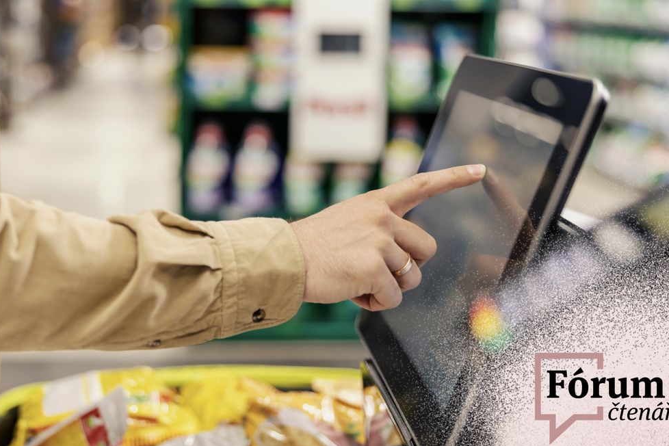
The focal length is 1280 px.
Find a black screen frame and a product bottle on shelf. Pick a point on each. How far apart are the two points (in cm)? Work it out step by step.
Black screen frame: pixel (541, 216), depth ~ 114.0 cm
Product bottle on shelf: pixel (271, 57), depth ~ 341.9 cm
Offset in the image plane ~ 53.2 cm
Depth offset = 341.9 - 114.0 = 227.9 cm
Total distance = sqrt(offset in the image plane**2 + depth offset**2) = sqrt(53.2**2 + 227.9**2) = 234.0 cm
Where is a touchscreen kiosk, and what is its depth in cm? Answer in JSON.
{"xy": [477, 237], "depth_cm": 125.0}
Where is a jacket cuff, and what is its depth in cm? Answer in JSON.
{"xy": [258, 273], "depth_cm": 117.9}
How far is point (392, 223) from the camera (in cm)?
121.6
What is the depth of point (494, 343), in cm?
117.6
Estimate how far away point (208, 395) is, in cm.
168.4
